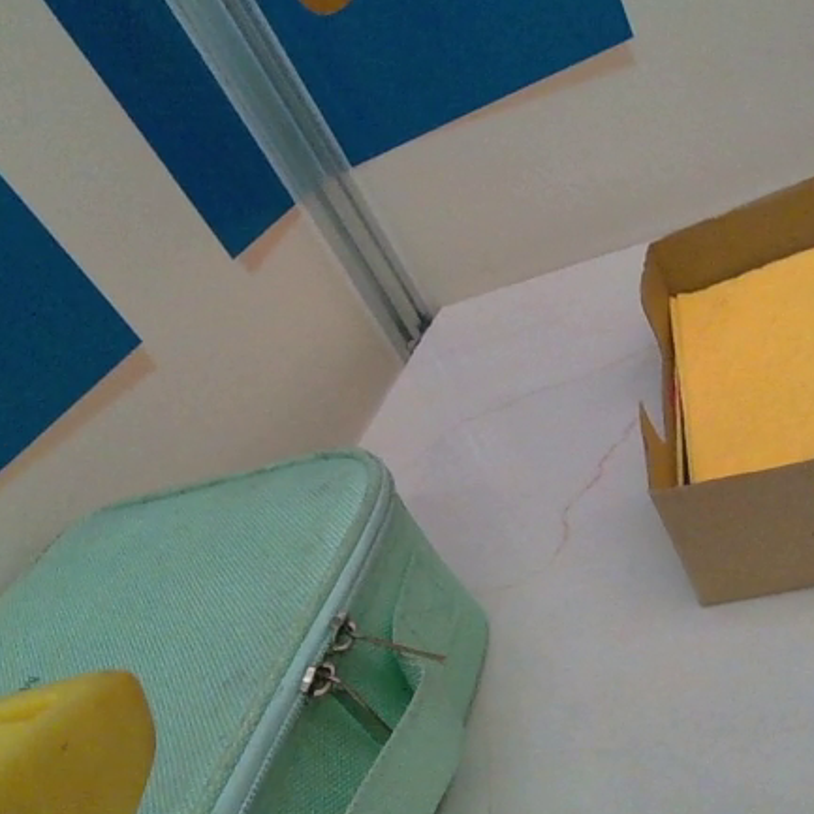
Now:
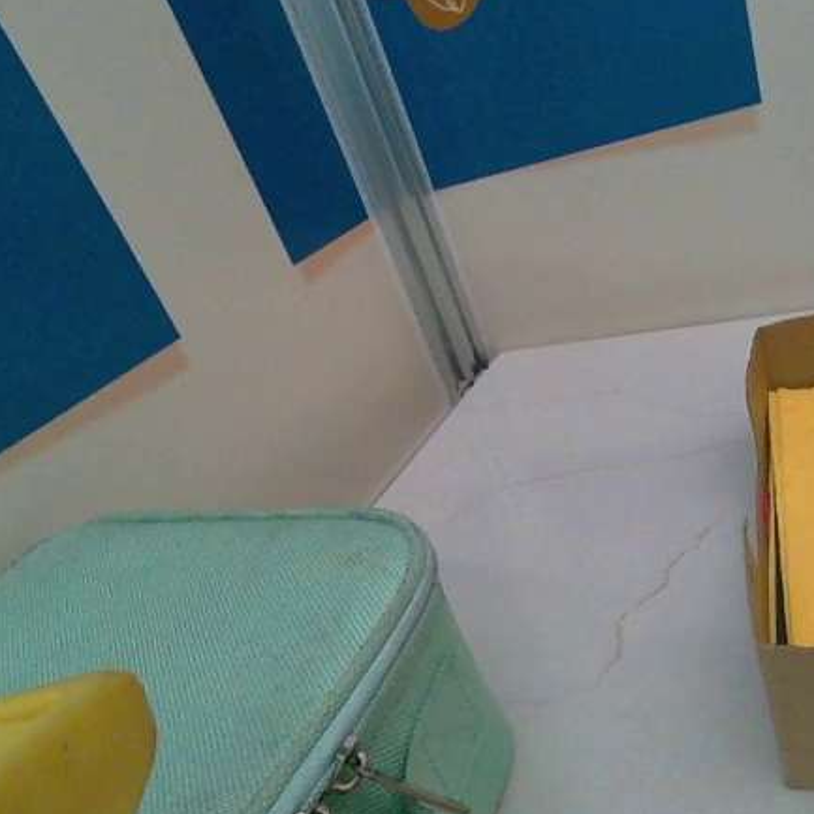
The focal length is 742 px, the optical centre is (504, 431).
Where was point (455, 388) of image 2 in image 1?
[405, 348]
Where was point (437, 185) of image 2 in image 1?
[353, 162]
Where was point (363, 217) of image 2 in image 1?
[290, 203]
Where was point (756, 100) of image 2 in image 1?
[628, 35]
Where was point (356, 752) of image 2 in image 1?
[347, 623]
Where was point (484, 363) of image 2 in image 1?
[427, 321]
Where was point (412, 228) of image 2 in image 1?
[338, 206]
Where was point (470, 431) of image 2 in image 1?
[422, 383]
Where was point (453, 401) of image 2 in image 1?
[405, 359]
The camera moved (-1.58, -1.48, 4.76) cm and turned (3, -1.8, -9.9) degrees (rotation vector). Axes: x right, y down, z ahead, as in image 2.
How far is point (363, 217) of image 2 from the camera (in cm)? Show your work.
In image 1: (290, 203)
Lens distortion: small
Without the rotation = (290, 203) rotated by (-3, 1.8, 9.9) degrees = (356, 216)
Parallax in x = 356 - 363 = -7 px, too small to triangulate
Depth by eye ~ 56.3 cm
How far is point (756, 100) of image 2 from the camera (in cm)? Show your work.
In image 1: (628, 35)
Lens distortion: small
Without the rotation = (628, 35) rotated by (-3, 1.8, 9.9) degrees = (710, 109)
Parallax in x = 710 - 756 = -46 px
Pixels from centre = 710 - 504 = 206 px
Depth = (focal length * move right - pixels from centre * move ahead) / parallax = (742 * (-1.58) - 206 * 4.76) / (-46) = (-1172.36 - 980.56) / (-46) = -2152.92 / (-46) = 46.8 cm
